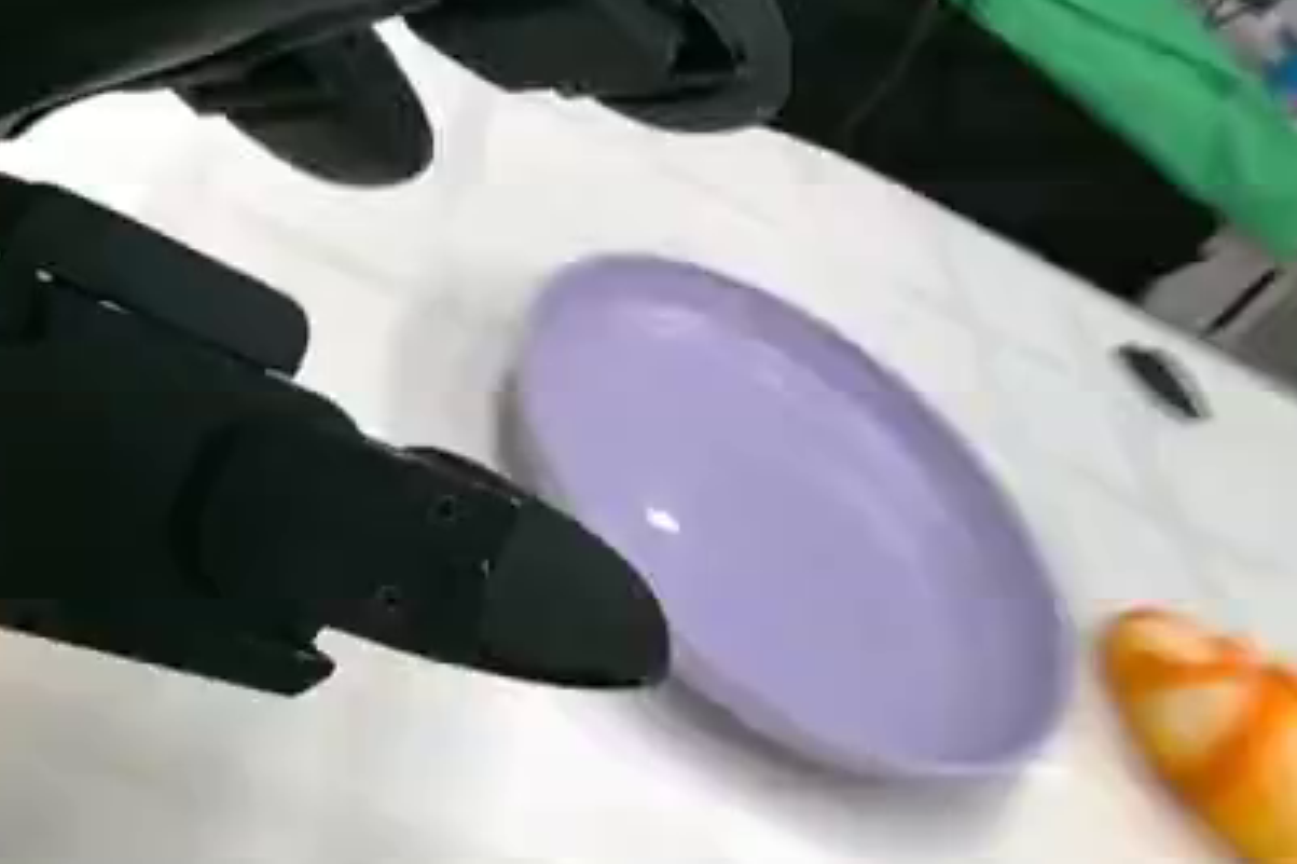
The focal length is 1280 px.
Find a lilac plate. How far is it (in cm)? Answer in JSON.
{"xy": [858, 597], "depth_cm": 40.2}
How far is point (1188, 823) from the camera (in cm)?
40.2
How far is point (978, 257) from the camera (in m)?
0.701
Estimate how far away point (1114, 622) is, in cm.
44.6
